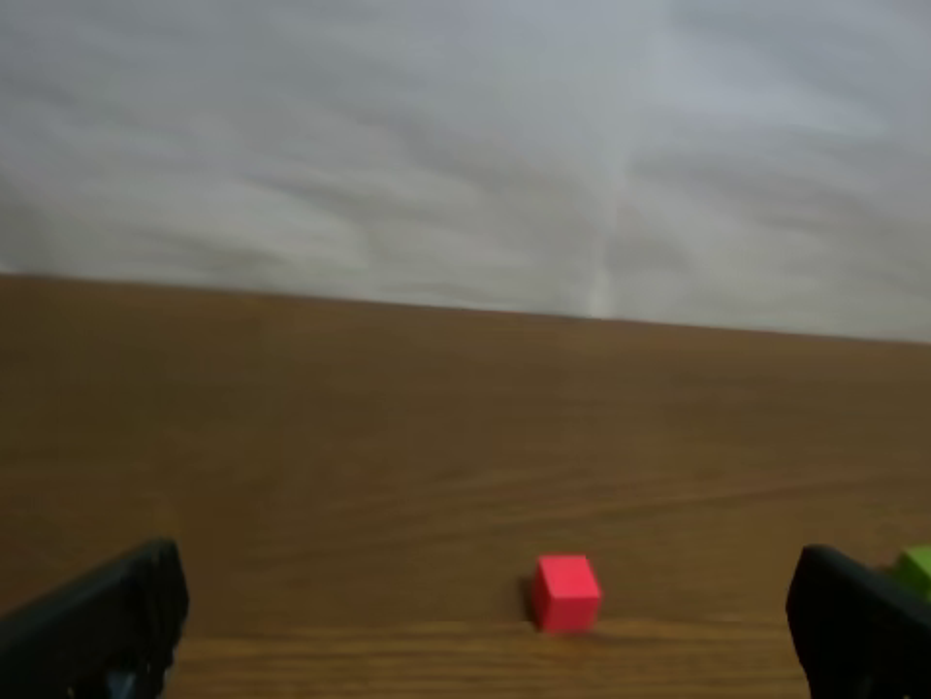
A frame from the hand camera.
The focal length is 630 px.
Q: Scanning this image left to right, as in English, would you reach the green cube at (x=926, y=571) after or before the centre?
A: after
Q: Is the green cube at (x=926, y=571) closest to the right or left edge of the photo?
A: right
